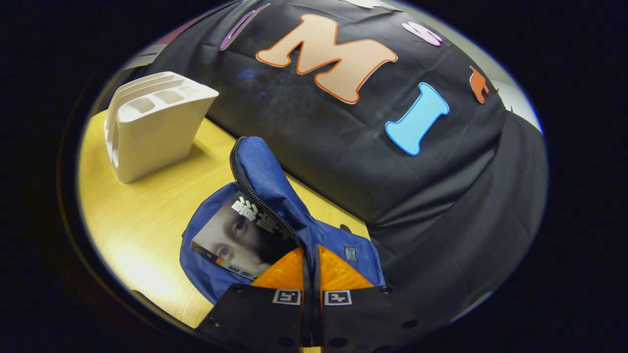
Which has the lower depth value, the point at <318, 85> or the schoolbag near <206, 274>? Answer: Between the point at <318, 85> and the schoolbag near <206, 274>, the one that comes first in depth is the schoolbag near <206, 274>.
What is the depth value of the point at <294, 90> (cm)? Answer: The camera is separated from the point at <294, 90> by 41.3 centimetres.
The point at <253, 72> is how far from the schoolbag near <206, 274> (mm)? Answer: A string stretched from the schoolbag near <206, 274> to the point at <253, 72> would measure 609 millimetres.
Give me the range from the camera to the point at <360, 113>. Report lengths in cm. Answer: Seen from the camera, the point at <360, 113> lies at a depth of 43.0 centimetres.
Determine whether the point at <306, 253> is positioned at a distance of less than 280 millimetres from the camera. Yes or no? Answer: Yes
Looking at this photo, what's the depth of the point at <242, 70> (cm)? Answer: The z-distance from the camera to the point at <242, 70> is 37.4 centimetres.
